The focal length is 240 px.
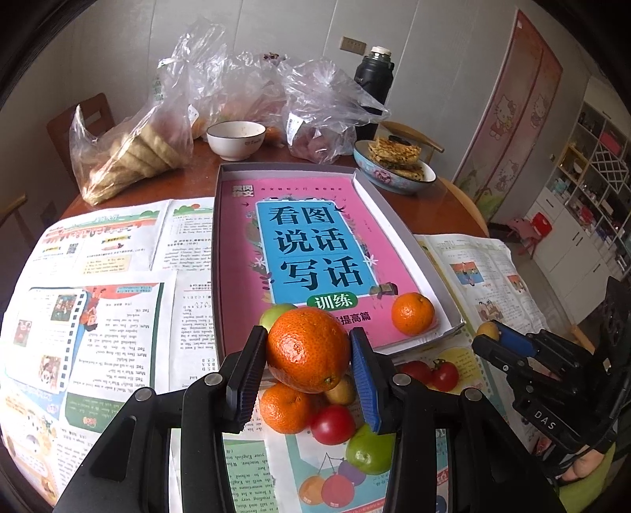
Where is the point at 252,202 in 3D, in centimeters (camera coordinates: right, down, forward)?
(-7.9, -9.2, 31.6)

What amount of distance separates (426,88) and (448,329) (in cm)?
137.2

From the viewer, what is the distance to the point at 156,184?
13.07 inches

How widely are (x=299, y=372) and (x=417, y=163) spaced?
545 mm

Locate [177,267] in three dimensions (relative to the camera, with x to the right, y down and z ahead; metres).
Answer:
(-0.145, -0.003, 0.236)

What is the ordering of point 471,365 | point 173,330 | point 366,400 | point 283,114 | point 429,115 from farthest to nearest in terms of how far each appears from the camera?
point 429,115, point 283,114, point 471,365, point 173,330, point 366,400

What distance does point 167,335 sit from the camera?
18.6 centimetres

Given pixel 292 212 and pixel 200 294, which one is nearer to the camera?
pixel 200 294

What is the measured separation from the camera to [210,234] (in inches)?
10.87

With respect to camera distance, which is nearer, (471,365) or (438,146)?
(471,365)

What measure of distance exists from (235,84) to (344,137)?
24.1 cm

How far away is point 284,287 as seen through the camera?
234 millimetres

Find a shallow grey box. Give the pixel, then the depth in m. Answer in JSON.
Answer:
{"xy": [398, 221], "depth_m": 0.301}

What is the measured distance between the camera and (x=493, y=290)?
1.021ft

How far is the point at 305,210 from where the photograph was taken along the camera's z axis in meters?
0.32

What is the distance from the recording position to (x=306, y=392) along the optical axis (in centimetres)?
10.4

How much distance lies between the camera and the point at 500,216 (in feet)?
6.31

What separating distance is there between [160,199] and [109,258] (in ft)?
0.42
